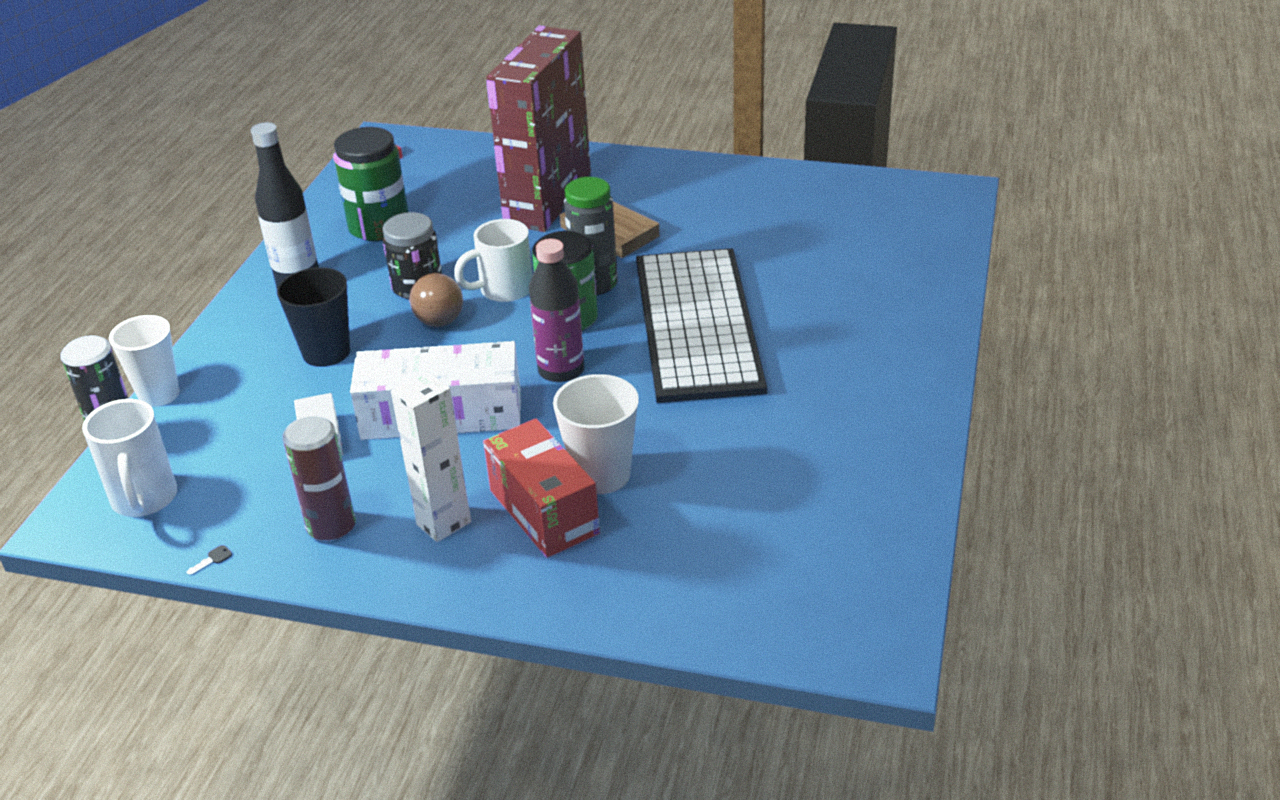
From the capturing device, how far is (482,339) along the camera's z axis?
5.817 feet

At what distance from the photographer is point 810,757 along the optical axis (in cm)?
217.1

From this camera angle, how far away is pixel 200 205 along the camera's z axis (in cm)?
354.9

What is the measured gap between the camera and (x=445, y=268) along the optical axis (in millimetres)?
1903

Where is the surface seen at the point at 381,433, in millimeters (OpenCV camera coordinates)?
(-295, 38, 1625)

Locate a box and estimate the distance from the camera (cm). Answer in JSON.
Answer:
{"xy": [542, 487], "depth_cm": 144.4}

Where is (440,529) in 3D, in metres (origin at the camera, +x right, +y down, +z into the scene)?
(-0.208, 0.135, 1.486)

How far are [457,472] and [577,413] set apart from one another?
15.8 centimetres

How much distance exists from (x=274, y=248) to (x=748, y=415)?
0.65 meters

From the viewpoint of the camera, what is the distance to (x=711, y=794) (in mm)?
2125

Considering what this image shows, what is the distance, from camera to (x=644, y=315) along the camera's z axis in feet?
5.83

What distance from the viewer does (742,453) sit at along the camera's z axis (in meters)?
1.58

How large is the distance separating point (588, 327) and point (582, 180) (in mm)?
184

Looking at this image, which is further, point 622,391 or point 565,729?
point 565,729

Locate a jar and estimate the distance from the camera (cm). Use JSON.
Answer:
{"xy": [410, 251], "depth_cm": 179.5}

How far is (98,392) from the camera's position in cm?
156.9

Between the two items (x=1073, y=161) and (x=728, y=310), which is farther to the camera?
(x=1073, y=161)

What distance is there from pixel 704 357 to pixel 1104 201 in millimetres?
2022

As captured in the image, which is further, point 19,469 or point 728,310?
point 19,469
